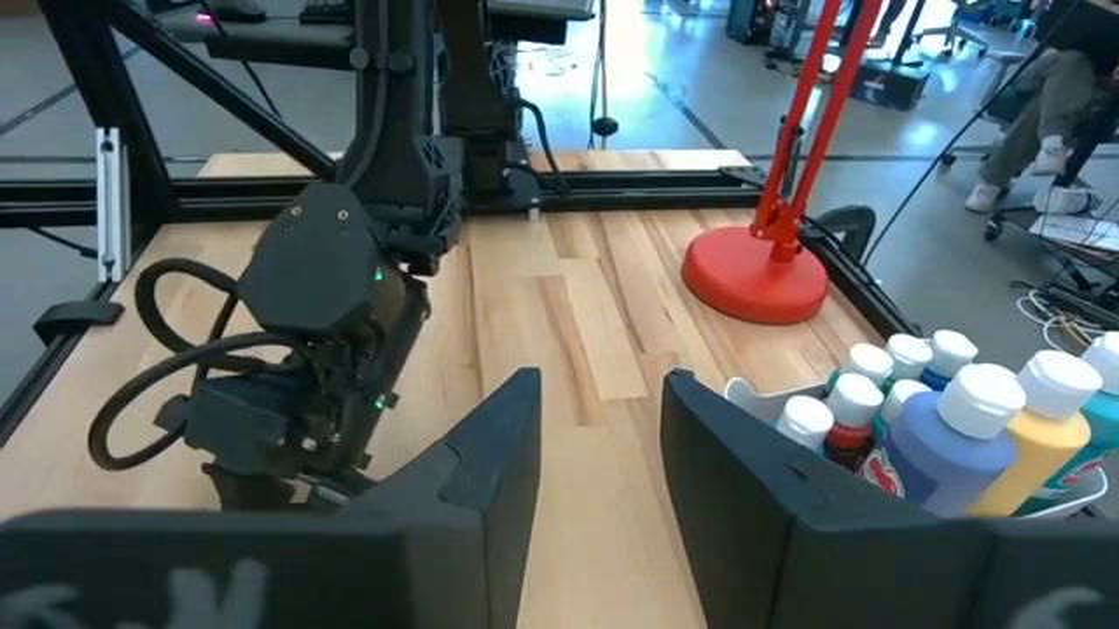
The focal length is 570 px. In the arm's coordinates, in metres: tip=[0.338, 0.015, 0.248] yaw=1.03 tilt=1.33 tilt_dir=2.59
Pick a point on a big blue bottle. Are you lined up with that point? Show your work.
Big blue bottle: pixel (1102, 355)
Where the gripper would land, going straight down: below the picture
Offset right in the picture ≈ 0.276 m
Offset up in the picture ≈ 0.151 m
Picture right, in the arm's axes = (cos(yaw), sin(yaw)) = (cos(1.03), sin(1.03)) = (0.515, 0.857)
Picture up, in the arm's axes = (-sin(yaw), cos(yaw)) = (-0.857, 0.515)
Move = offset right × picture right + offset up × picture up = 0.276 × (0.515, 0.857) + 0.151 × (-0.857, 0.515) = (0.013, 0.314) m
New position = tip + move = (0.338, 0.015) + (0.013, 0.314) = (0.351, 0.329) m
Distance to move = √(0.013² + 0.314²) = 0.314 m
Lined up (within 0.02 m)? 0.314 ≥ 0.02, so no
